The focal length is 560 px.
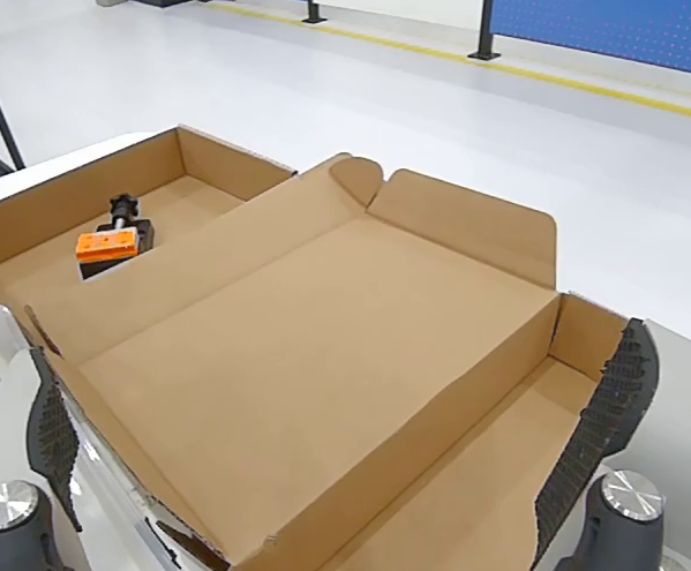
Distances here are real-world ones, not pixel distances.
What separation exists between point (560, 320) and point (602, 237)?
1547 mm

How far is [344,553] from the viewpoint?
333 millimetres

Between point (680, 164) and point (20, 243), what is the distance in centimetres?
233.4

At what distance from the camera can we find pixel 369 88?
2.95 metres

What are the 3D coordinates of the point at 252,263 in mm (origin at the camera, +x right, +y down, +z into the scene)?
(-91, -15, 489)

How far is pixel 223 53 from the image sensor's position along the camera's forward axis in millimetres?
3570

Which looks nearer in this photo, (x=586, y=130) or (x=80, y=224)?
(x=80, y=224)

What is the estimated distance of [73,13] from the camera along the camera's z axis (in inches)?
184.17

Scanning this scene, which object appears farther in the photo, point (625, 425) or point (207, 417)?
point (207, 417)

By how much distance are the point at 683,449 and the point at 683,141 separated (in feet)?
8.86

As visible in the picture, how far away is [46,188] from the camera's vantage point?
0.61 meters

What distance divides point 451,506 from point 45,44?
4.69m

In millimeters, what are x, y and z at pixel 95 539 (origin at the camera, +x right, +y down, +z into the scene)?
(-168, 167, 347)

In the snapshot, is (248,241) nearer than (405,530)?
No

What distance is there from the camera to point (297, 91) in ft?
9.72

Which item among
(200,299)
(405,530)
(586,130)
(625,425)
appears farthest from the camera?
(586,130)

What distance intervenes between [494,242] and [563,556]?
0.40m

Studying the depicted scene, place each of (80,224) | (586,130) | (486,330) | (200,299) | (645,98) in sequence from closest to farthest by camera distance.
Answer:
(486,330) → (200,299) → (80,224) → (586,130) → (645,98)

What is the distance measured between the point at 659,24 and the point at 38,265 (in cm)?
303.2

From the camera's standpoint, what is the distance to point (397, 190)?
0.53 meters

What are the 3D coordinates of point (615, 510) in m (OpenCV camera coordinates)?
(0.037, 0.032, 0.077)

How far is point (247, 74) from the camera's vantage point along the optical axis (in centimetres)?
323.6

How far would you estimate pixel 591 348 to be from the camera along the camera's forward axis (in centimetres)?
43.0
